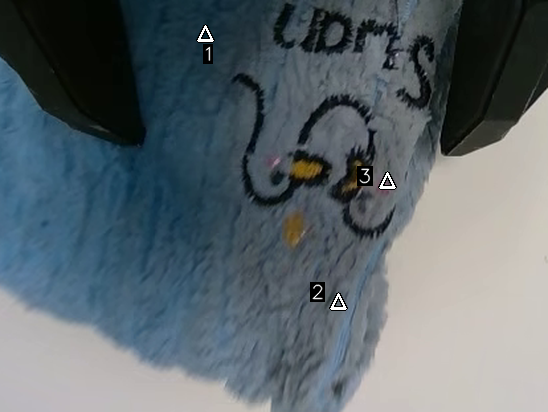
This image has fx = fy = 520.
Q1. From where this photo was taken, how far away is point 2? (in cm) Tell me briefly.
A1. Close to 11.7cm.

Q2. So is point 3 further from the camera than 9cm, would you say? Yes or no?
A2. Yes

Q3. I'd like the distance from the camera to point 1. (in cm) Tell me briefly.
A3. 11.6cm.

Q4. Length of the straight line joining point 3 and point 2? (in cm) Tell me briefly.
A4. About 2.9cm.

